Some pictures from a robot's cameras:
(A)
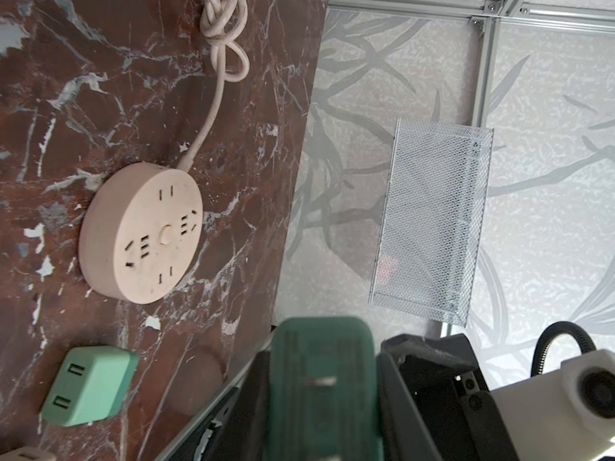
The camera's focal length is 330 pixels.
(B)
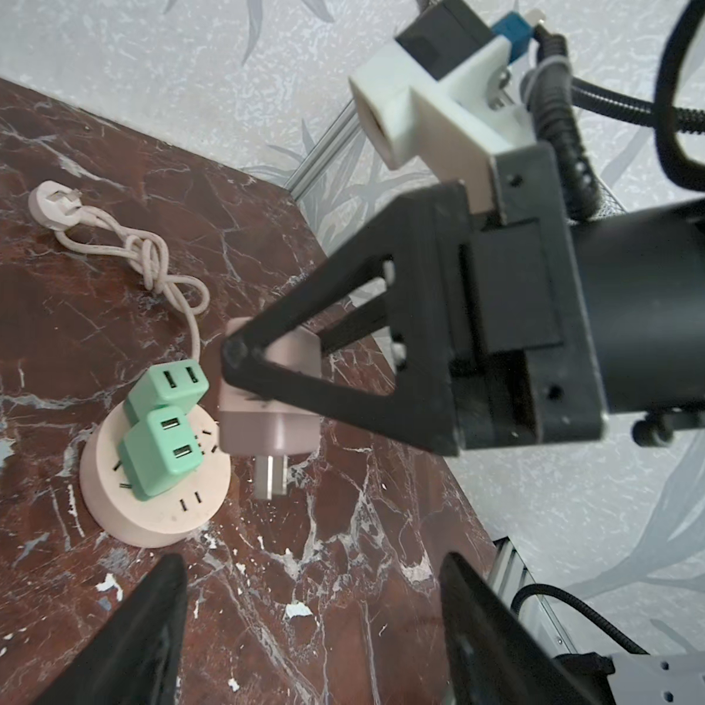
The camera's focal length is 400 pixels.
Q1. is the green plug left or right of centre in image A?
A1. Left

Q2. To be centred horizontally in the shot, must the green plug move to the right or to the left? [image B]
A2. Right

